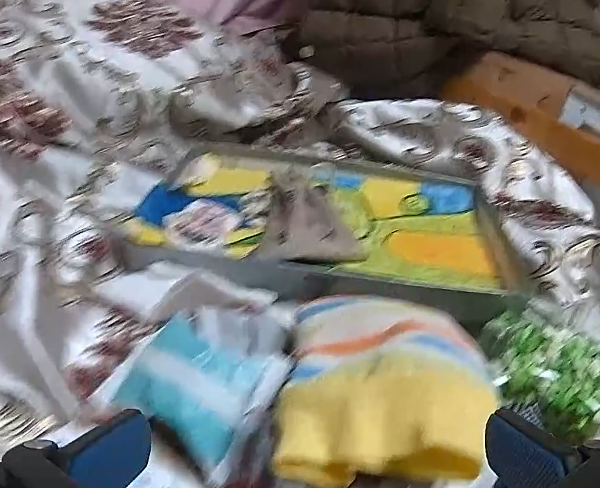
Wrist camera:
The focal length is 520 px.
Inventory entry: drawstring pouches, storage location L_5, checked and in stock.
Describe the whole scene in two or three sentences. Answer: Several items lie on a rumpled, patterned fabric, including a shallow tray with a colourful interior, a striped knitted item, a teal packet in clear plastic and a leafy green plant. A small drawstring-style pouch sits in the tray. Two dark blue gripper fingers show at the bottom corners, and the picture is somewhat blurry.
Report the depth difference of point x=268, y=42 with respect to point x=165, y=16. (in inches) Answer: roughly 13.7 in
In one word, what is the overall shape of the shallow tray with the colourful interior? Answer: Rectangular
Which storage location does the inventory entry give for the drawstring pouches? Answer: The drawstring pouches are listed at storage location L_5.
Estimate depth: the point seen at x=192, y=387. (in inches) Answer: roughly 10.2 in
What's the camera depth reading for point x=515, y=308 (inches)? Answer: roughly 16.4 in
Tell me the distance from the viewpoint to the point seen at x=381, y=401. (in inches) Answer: roughly 8.4 in
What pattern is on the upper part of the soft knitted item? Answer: Multicoloured stripes
